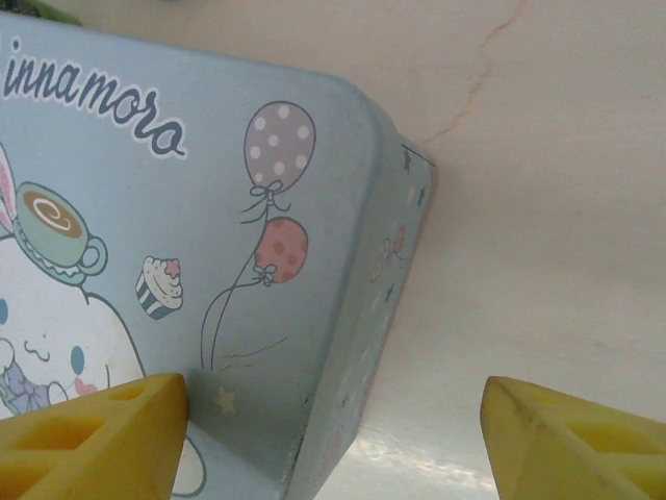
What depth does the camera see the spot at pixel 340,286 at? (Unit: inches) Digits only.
3.0
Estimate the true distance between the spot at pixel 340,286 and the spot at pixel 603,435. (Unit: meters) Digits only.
0.054
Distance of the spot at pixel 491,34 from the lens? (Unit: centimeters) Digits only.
12.7
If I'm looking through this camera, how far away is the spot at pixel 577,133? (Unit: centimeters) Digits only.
12.0
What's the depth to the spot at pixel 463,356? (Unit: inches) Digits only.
5.5
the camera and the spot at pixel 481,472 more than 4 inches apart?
yes
